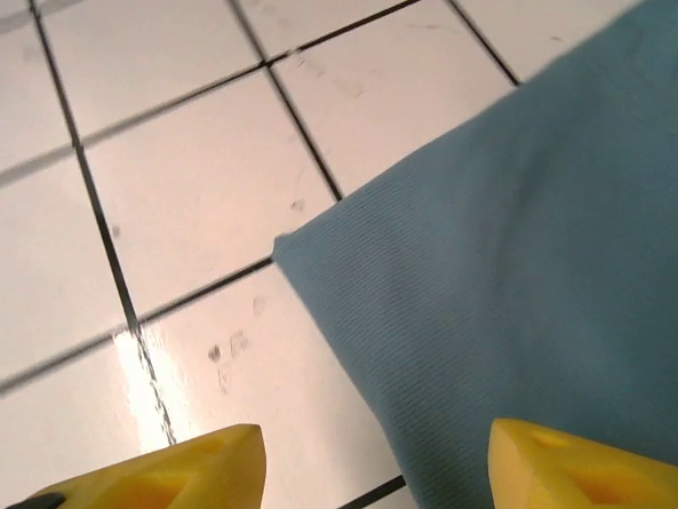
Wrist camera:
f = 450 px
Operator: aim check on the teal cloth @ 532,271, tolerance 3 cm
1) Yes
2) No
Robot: 2)
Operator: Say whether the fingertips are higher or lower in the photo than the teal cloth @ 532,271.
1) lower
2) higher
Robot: 1)
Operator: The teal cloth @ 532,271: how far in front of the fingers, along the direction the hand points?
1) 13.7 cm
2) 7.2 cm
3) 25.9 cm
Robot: 2)
